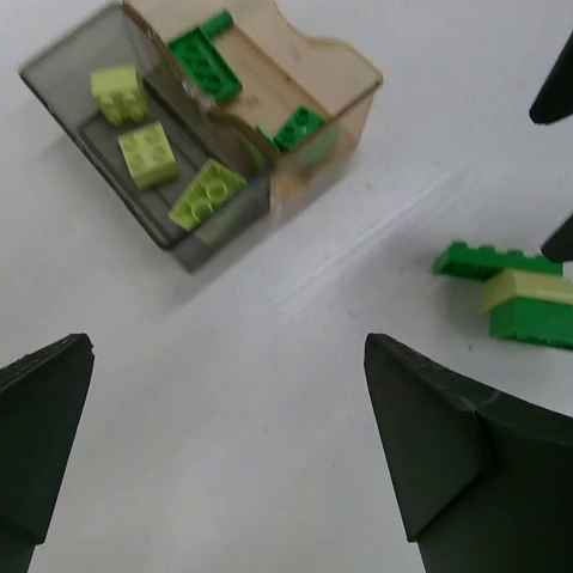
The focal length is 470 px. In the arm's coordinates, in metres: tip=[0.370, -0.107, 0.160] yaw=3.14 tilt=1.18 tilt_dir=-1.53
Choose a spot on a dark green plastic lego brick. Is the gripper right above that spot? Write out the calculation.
Dark green plastic lego brick: pixel (461, 261)
Going straight down, the gripper lands at: (259, 386)
Gap right in the image ≈ 0.121 m
Gap up in the image ≈ 0.067 m
Image right, in the arm's axes = (cos(yaw), sin(yaw)) = (cos(3.14), sin(3.14)) = (-1.000, 0.002)
Image up, in the arm's axes = (-sin(yaw), cos(yaw)) = (-0.002, -1.000)
Move = gap right × image right + gap up × image up = 0.121 × (-1.000, 0.002) + 0.067 × (-0.002, -1.000) = (-0.121, -0.067) m
New position = tip + move = (0.370, -0.107) + (-0.121, -0.067) = (0.249, -0.174) m
Length of the move = √((-0.121)² + (-0.067)²) = 0.138 m
Lined up (within 0.02 m)? 0.138 ≥ 0.02, so no
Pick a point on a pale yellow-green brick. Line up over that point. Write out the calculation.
Pale yellow-green brick: pixel (511, 285)
Going straight down, the gripper lands at: (259, 386)
Gap right in the image ≈ 0.142 m
Gap up in the image ≈ 0.048 m
Image right, in the arm's axes = (cos(yaw), sin(yaw)) = (cos(3.14), sin(3.14)) = (-1.000, 0.002)
Image up, in the arm's axes = (-sin(yaw), cos(yaw)) = (-0.002, -1.000)
Move = gap right × image right + gap up × image up = 0.142 × (-1.000, 0.002) + 0.048 × (-0.002, -1.000) = (-0.142, -0.048) m
New position = tip + move = (0.370, -0.107) + (-0.142, -0.048) = (0.228, -0.155) m
Length of the move = √((-0.142)² + (-0.048)²) = 0.150 m
Already lined up (within 0.02 m)? 0.150 ≥ 0.02, so no
